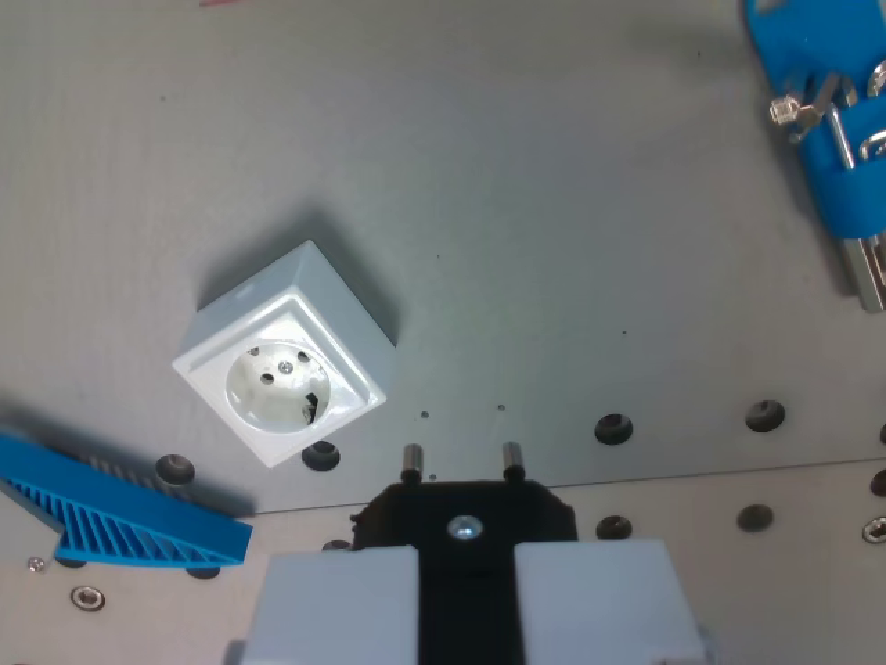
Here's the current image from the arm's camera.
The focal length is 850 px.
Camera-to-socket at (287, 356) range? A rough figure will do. Around 34 cm.
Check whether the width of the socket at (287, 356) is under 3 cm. Nope.
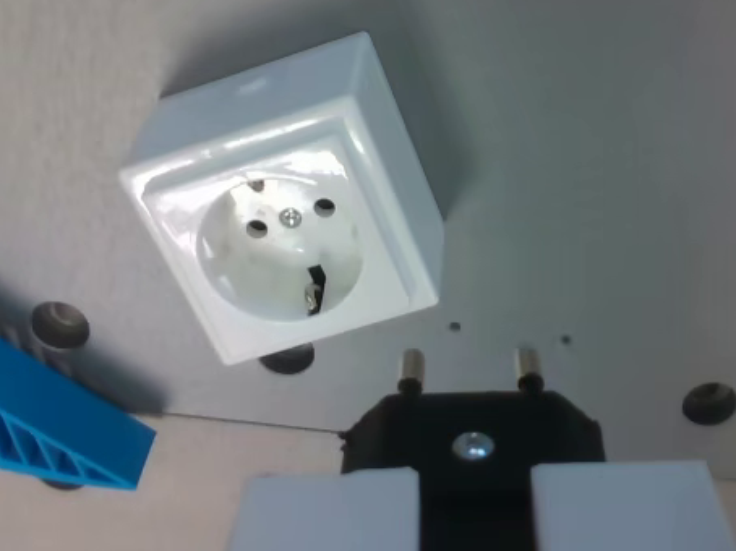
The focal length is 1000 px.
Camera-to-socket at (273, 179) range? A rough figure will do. Around 23 cm.
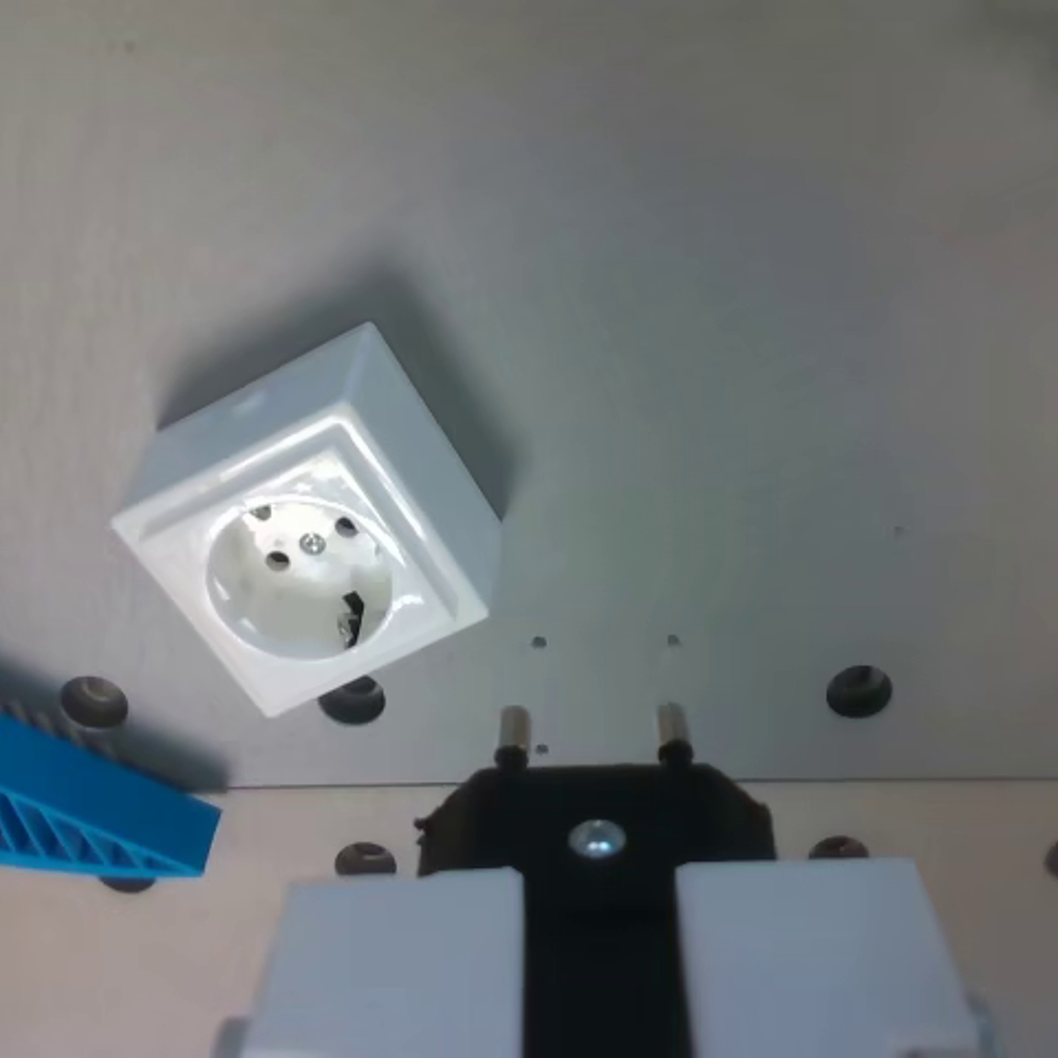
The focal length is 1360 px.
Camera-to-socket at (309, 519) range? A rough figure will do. Around 30 cm.
